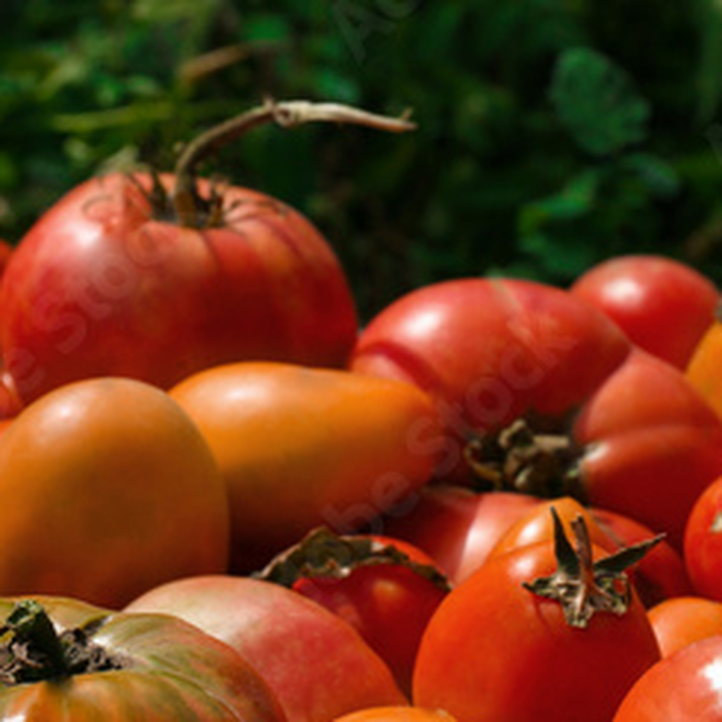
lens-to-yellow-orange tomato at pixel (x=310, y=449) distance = 58 centimetres
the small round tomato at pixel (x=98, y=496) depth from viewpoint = 55 centimetres
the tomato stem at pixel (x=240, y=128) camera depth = 63 centimetres
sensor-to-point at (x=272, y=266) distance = 64 centimetres
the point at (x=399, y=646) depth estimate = 55 centimetres
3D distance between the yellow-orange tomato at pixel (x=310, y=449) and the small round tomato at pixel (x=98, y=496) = 6 centimetres
